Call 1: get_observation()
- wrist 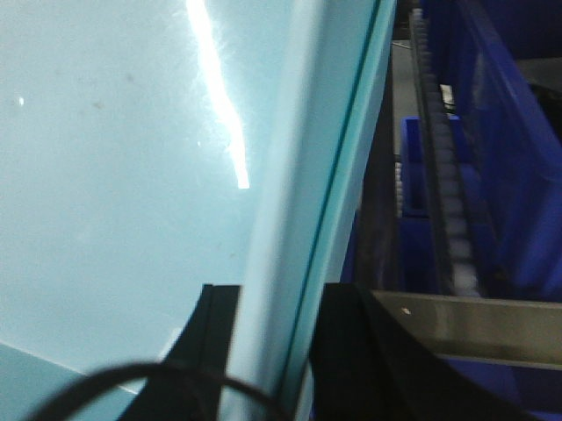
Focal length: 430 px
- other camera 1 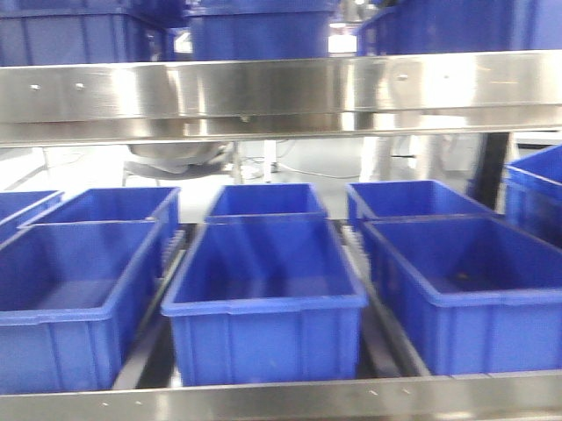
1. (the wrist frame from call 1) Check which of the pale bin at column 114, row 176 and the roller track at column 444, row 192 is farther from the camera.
the roller track
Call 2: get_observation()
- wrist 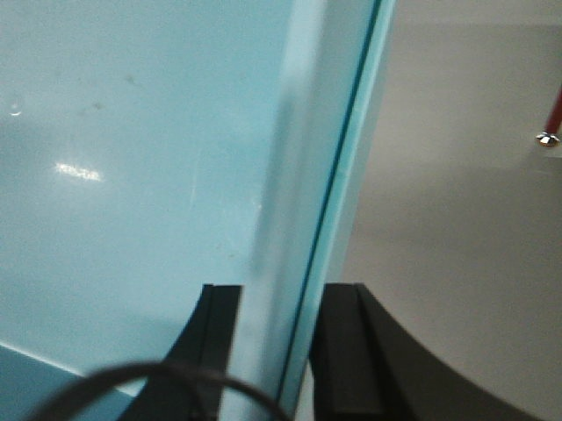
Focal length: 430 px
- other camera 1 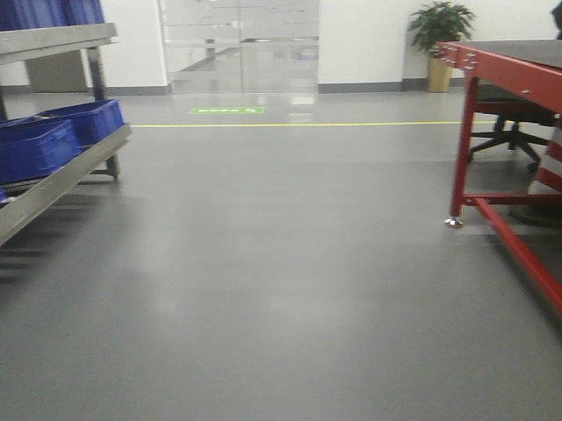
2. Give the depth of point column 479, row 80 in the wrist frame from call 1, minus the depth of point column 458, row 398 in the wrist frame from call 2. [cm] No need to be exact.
45 centimeters
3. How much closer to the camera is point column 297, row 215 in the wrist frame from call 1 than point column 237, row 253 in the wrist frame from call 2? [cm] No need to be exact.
10 centimeters
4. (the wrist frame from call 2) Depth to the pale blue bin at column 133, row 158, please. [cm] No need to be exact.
19 centimeters
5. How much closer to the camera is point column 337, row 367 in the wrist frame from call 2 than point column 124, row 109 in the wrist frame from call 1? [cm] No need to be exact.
12 centimeters
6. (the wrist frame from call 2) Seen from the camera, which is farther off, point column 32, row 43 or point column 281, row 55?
point column 32, row 43
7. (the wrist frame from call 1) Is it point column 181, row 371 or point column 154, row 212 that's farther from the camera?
point column 154, row 212
